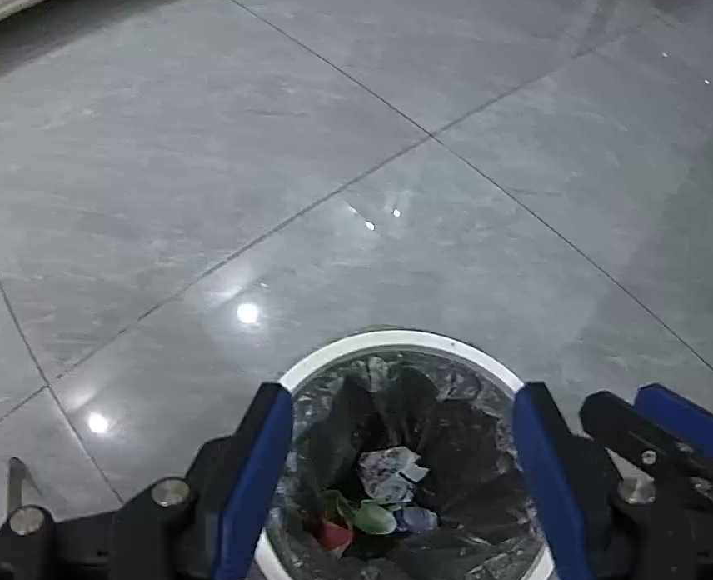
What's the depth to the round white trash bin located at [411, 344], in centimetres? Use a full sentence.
The estimated depth of the round white trash bin located at [411, 344] from the camera is 40.4 centimetres.
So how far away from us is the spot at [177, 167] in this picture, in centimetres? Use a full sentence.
The distance from the camera to the spot at [177, 167] is 82.6 centimetres.
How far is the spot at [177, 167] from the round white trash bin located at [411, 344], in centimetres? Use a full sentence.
The 3D distance between the spot at [177, 167] and the round white trash bin located at [411, 344] comes to 60.4 centimetres.
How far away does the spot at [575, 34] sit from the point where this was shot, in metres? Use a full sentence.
The distance from the camera to the spot at [575, 34] is 1.371 metres.
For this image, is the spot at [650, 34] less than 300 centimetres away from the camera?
Yes
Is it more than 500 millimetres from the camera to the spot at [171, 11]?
Yes
